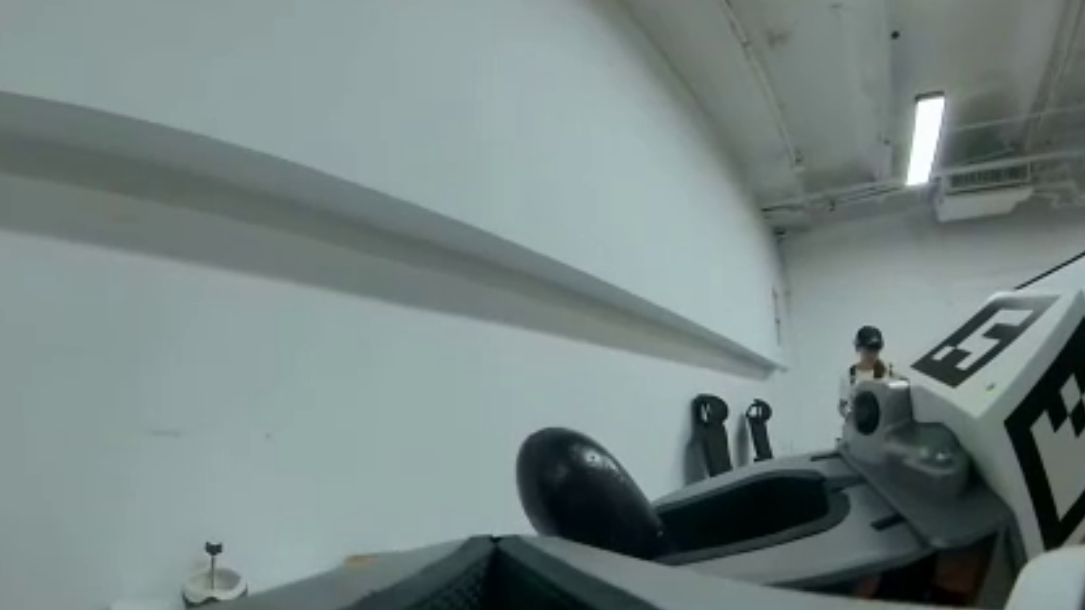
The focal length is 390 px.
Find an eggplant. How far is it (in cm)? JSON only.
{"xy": [585, 486], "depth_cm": 13.5}
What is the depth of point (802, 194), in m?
3.295
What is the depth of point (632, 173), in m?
1.452
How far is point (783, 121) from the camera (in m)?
2.271
